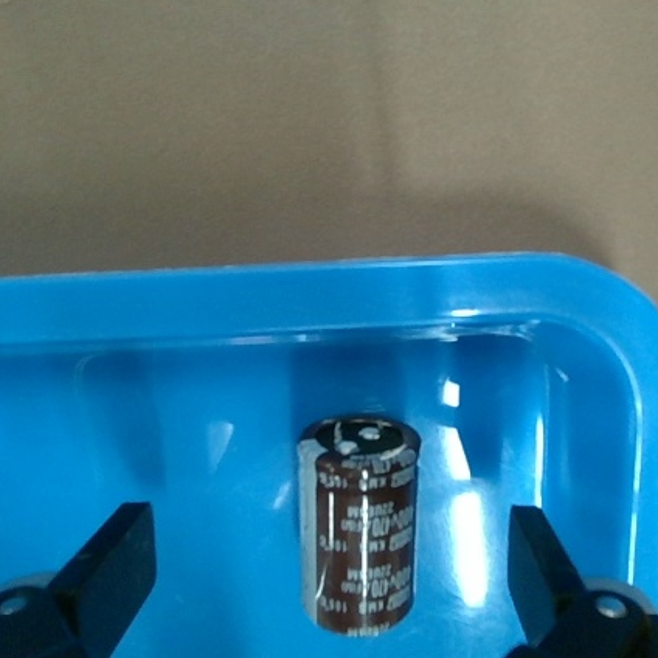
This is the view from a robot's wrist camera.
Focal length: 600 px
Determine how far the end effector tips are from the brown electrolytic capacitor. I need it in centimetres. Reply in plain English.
Close to 3.3 centimetres.
